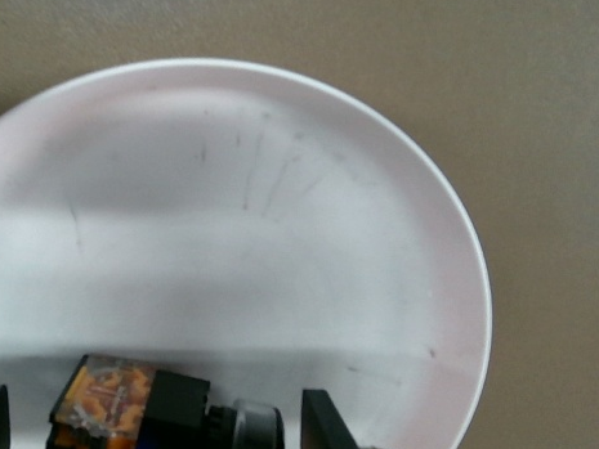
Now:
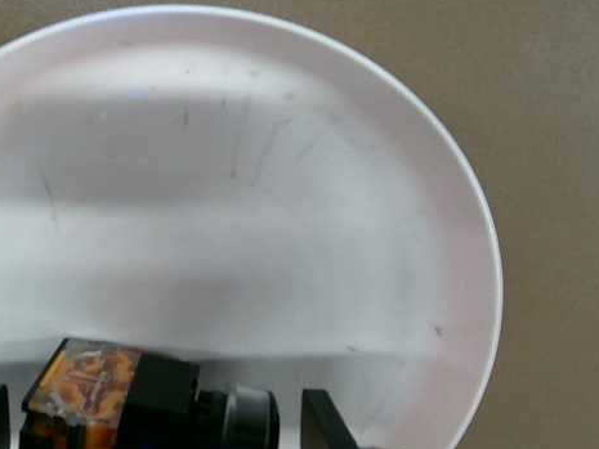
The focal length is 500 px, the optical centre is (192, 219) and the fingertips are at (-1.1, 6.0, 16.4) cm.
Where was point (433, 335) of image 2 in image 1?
[428, 348]
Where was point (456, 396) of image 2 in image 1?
[451, 404]
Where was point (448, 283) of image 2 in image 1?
[442, 304]
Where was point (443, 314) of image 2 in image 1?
[437, 331]
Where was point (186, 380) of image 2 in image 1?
[197, 395]
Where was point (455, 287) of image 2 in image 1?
[448, 308]
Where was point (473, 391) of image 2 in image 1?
[467, 400]
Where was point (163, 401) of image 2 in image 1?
[177, 416]
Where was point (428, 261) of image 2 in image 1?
[423, 285]
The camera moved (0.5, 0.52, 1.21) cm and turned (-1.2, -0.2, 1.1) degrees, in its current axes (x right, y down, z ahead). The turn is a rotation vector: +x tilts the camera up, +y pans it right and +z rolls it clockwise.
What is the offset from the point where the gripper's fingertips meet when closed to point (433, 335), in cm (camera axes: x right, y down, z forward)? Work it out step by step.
Same point in image 1: (428, 348)
Lens distortion: small
Corrected for the turn = (428, 348) rotated by (1.2, 0.2, -1.1) degrees = (431, 333)
Parallax in x = 431 - 433 = -2 px, too small to triangulate
Estimated depth ≈ 15.6 cm
Right of the camera = (x - centre x) · depth / focal length = (433 - 192) · 15.6 / 500 = 7.5 cm
Down from the camera = (y - centre y) · depth / focal length = (335 - 219) · 15.6 / 500 = 3.6 cm
Offset = (right, down, depth) - fingertips = (7.5, 3.6, 15.6) - (-1.1, 6.0, 16.4) = (8.6, -2.4, -0.8) cm
Between the fingers? no
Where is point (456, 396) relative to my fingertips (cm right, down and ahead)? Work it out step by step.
Same point in image 1: (451, 404)
Lens distortion: small
Corrected for the turn = (451, 404) rotated by (1.2, 0.2, -1.1) degrees = (455, 388)
Parallax in y = 388 - 396 = -8 px, too small to triangulate
Estimated depth ≈ 15.4 cm
Right of the camera = (x - centre x) · depth / focal length = (456 - 192) · 15.4 / 500 = 8.1 cm
Down from the camera = (y - centre y) · depth / focal length = (396 - 219) · 15.4 / 500 = 5.5 cm
Offset = (right, down, depth) - fingertips = (8.1, 5.5, 15.4) - (-1.1, 6.0, 16.4) = (9.2, -0.5, -1.0) cm
Between the fingers? no
